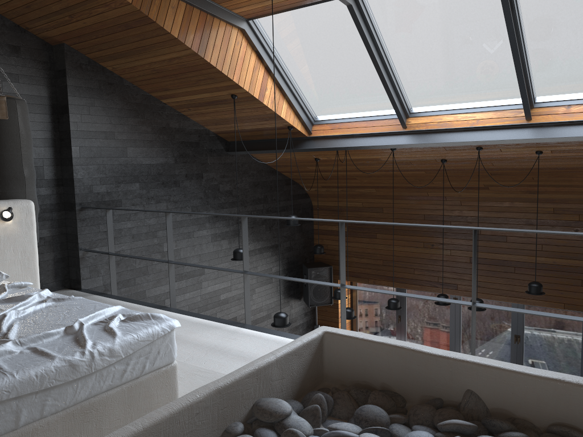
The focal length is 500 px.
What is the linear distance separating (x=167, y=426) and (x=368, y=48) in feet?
14.1

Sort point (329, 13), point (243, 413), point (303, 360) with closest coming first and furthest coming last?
point (243, 413), point (303, 360), point (329, 13)

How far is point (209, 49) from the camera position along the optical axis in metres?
5.04

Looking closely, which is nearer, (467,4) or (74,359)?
(74,359)

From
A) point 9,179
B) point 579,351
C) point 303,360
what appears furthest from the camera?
point 579,351

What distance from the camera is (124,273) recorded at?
597 cm

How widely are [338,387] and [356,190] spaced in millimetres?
6343

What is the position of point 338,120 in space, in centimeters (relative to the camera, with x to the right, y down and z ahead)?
(59, -121, 633)

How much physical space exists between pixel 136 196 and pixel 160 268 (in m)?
0.98

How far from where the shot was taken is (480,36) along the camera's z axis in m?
4.68

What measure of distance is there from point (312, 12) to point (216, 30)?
3.27ft

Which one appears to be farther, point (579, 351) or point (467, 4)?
point (579, 351)

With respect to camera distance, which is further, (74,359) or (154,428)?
(74,359)

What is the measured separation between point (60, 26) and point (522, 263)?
257 inches

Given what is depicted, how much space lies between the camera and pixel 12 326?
7.26 ft

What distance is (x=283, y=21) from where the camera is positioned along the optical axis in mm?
5391

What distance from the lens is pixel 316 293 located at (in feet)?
28.3

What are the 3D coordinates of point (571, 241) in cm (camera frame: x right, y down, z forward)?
(379, 33, 683)

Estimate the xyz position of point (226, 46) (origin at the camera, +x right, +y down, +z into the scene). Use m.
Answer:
(-0.67, -1.78, 5.24)

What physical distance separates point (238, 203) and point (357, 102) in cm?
249

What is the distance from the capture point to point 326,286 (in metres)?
8.68

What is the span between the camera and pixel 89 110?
18.1 feet

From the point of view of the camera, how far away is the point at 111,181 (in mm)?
5777
